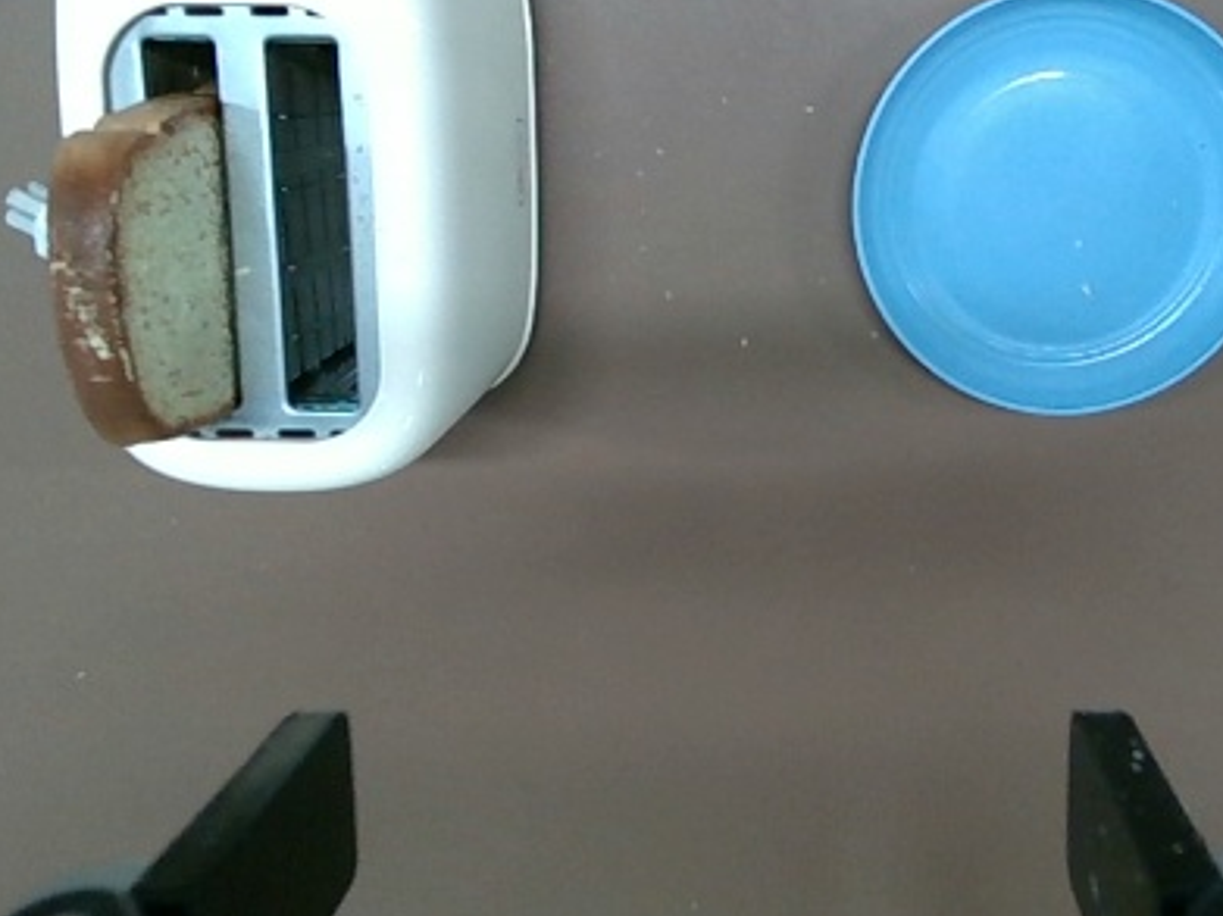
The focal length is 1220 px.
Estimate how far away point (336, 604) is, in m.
0.609
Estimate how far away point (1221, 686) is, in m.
0.618
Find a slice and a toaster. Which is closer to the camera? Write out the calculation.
Slice: at (139, 186), depth ≈ 36.1 cm
Toaster: at (348, 1), depth ≈ 40.0 cm
Compare the depths: 36.1 < 40.0
Closer: slice
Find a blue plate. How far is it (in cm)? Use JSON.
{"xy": [1071, 186], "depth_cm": 56.7}
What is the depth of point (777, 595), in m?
0.609
